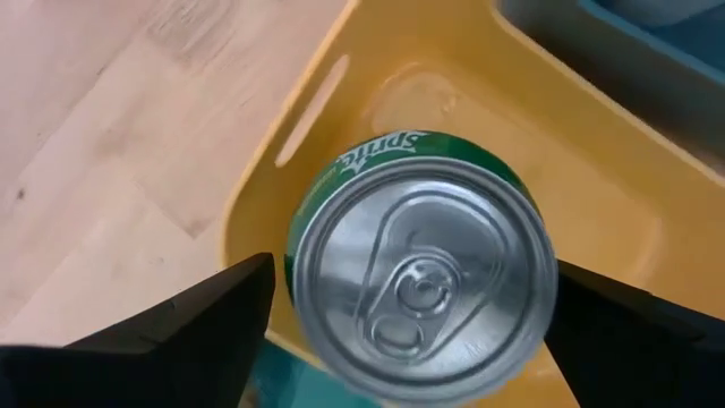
Input: What's the distance from my viewpoint to the spot at (78, 158)? Use a full sentence.
Output: The depth of the spot at (78, 158) is 0.203 m.
Input: Give me the range from the camera to the spot at (672, 268). Use a full sentence.
Output: Along the camera's viewing axis, the spot at (672, 268) is 0.189 m out.
Input: Now find how far the spot at (26, 33) is from the spot at (290, 87). Use a full sentence.
Output: The spot at (290, 87) and the spot at (26, 33) are 0.144 m apart.
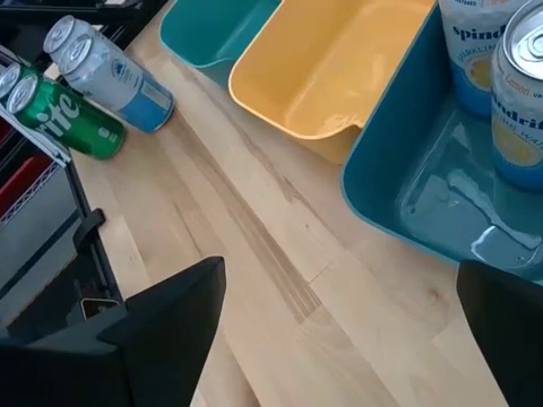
Input: What's the distance from my viewpoint to the spot at (31, 252)? Use a full sentence.
Output: The depth of the spot at (31, 252) is 2.133 m.
Input: Give me the range from the camera to the spot at (155, 173). Use a full sentence.
Output: Along the camera's viewing axis, the spot at (155, 173) is 0.477 m out.
Input: Now find how far the spot at (155, 173) is from the spot at (238, 72). Use a full sentence.
Output: The spot at (238, 72) and the spot at (155, 173) are 0.196 m apart.
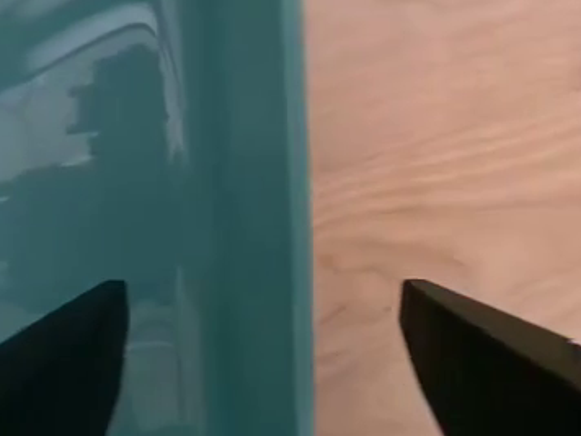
Input: What's the distance from my viewpoint to the spot at (100, 364)? Use a full sentence.
Output: The depth of the spot at (100, 364) is 0.094 m.
Input: Give me the range from the camera to the spot at (320, 288). Use a full sentence.
Output: Along the camera's viewing axis, the spot at (320, 288) is 0.139 m out.
Input: Now find how far the spot at (320, 288) is from the spot at (381, 338). Use a full sentence.
Output: The spot at (381, 338) and the spot at (320, 288) are 0.023 m apart.
